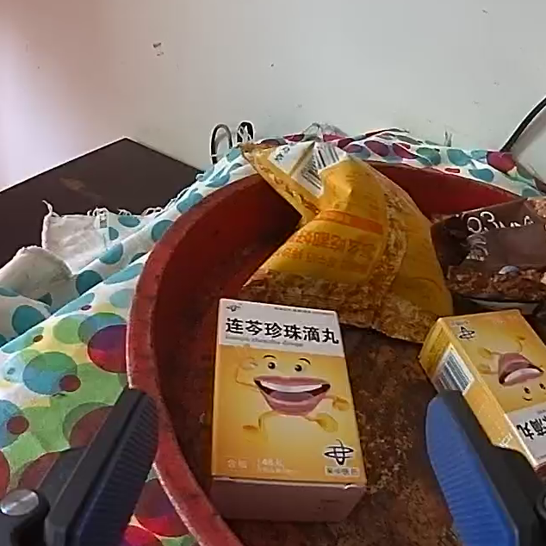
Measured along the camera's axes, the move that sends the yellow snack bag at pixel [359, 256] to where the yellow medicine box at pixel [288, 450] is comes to 1.3 in left, 2.5 in down and 2.9 in back.
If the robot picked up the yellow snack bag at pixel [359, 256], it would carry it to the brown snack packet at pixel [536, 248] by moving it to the right in the frame.
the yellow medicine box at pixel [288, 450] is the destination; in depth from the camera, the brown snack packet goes closer
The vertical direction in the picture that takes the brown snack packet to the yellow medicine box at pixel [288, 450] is down.
